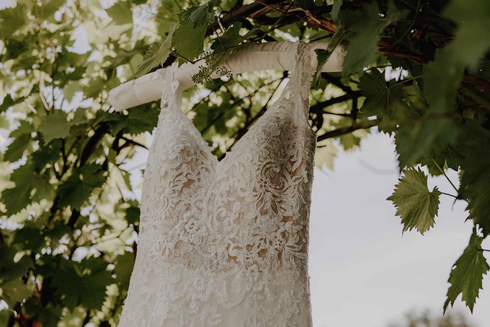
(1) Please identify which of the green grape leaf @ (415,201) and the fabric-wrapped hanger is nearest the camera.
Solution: The green grape leaf
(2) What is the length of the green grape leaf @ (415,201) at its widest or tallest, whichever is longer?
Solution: 0.097 m
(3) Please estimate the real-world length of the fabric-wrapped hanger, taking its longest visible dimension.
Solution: 0.439 m
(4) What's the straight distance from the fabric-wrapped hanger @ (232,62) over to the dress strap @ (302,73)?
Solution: 0.136 m
